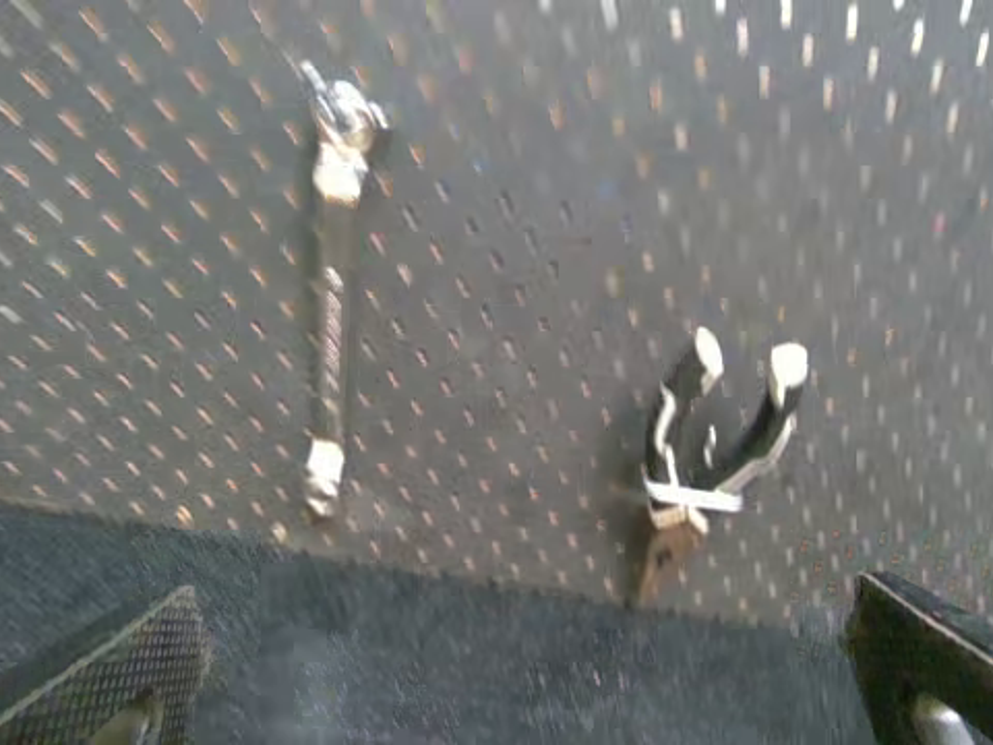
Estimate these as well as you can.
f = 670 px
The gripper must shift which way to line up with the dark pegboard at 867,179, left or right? right
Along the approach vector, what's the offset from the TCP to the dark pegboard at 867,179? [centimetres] 21.8
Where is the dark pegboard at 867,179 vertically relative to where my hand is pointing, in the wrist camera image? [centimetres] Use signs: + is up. 2.4
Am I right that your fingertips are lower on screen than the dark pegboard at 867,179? yes
